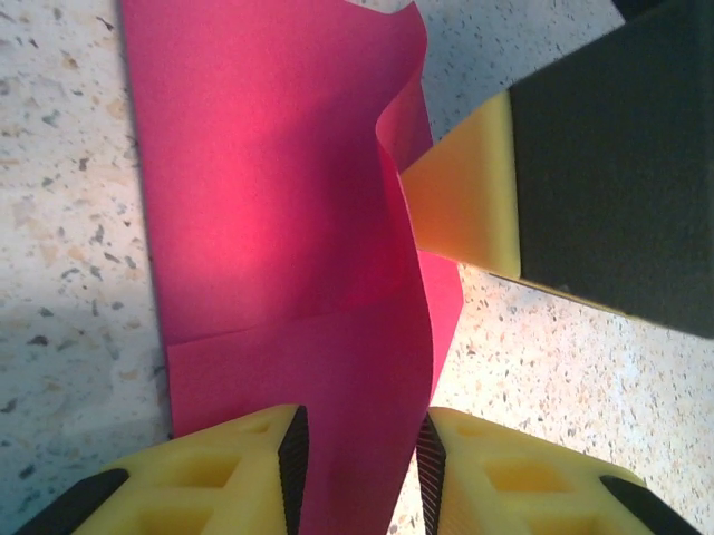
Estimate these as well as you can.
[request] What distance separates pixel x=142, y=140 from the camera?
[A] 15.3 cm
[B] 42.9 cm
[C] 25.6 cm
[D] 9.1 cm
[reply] [D] 9.1 cm
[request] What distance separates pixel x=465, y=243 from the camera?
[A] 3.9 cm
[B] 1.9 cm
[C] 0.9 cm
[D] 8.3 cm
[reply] [D] 8.3 cm
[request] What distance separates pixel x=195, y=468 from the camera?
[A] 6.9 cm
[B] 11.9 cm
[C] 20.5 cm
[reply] [A] 6.9 cm
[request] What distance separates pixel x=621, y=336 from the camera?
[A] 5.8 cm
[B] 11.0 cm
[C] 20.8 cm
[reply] [C] 20.8 cm
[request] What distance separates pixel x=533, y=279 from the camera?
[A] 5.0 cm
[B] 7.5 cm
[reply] [B] 7.5 cm
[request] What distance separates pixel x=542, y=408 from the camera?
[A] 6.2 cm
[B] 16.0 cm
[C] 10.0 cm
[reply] [B] 16.0 cm
